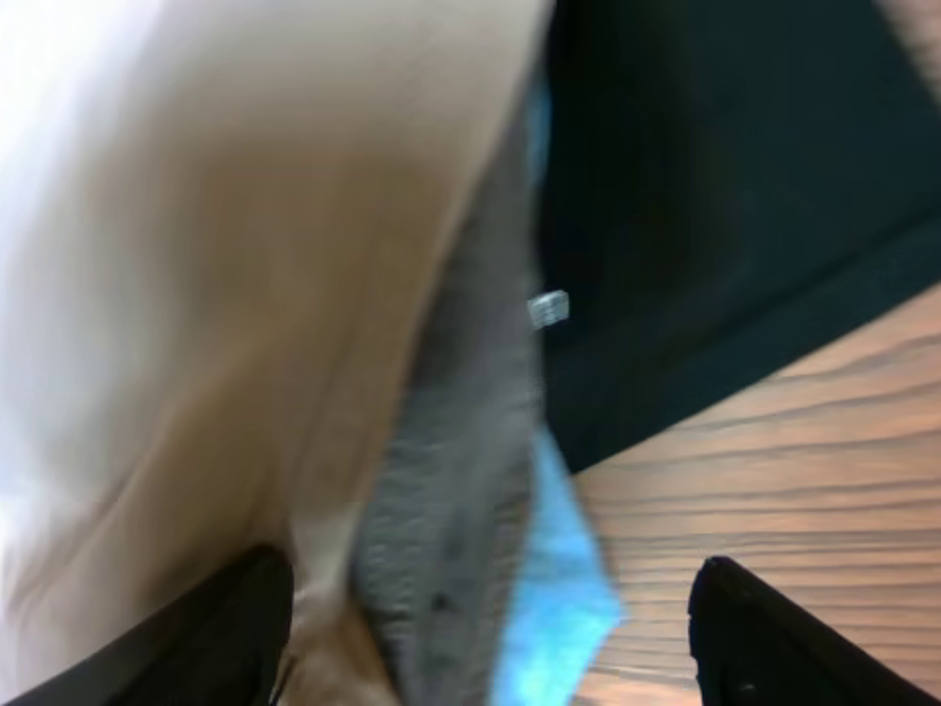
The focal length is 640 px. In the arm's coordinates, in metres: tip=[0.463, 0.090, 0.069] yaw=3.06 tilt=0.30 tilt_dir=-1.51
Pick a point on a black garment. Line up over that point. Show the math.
Black garment: pixel (728, 216)
Spot straight below the gripper: (499, 507)
Gap right in the picture ≈ 0.052 m
Gap up in the picture ≈ 0.057 m
Picture right, in the arm's axes = (cos(yaw), sin(yaw)) = (cos(3.06), sin(3.06)) = (-0.997, 0.082)
Picture up, in the arm's axes = (-sin(yaw), cos(yaw)) = (-0.082, -0.997)
Move = gap right × picture right + gap up × picture up = 0.052 × (-0.997, 0.082) + 0.057 × (-0.082, -0.997) = (-0.057, -0.053) m
Goal = tip + move = (0.463, 0.090) + (-0.057, -0.053) = (0.406, 0.037) m
Length of the move = √((-0.057)² + (-0.053)²) = 0.078 m
Lined up before the move (within 0.02 m)? 0.078 ≥ 0.02, so no
